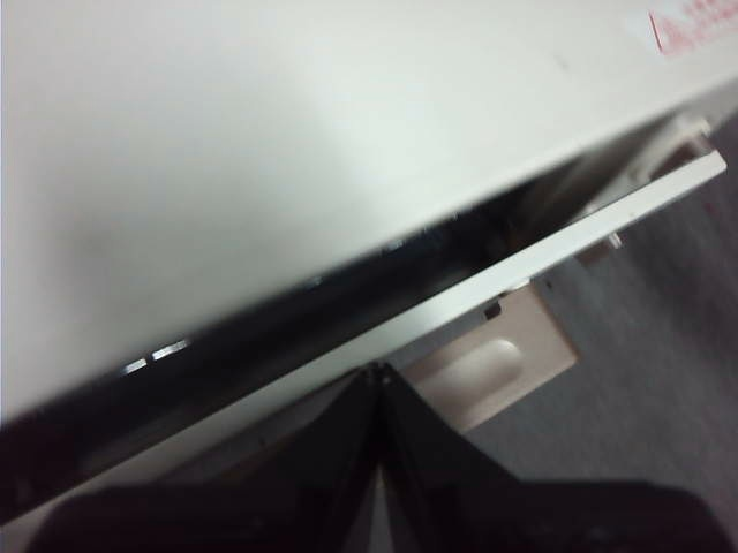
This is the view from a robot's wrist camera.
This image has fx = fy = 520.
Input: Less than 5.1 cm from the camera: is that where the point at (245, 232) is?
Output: no
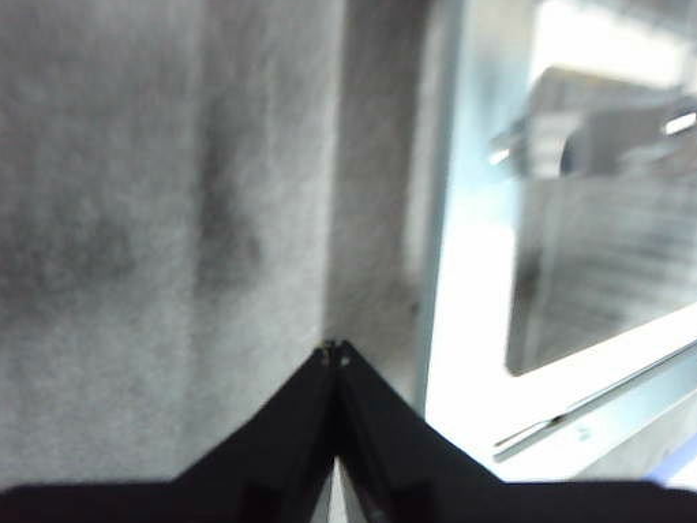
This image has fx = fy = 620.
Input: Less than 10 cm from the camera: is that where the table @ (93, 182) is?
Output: no
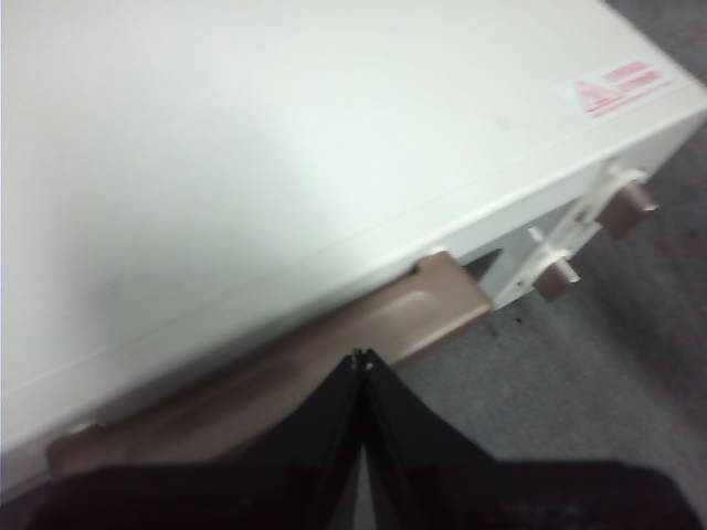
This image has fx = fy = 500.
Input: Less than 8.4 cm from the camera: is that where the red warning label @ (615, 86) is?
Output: no
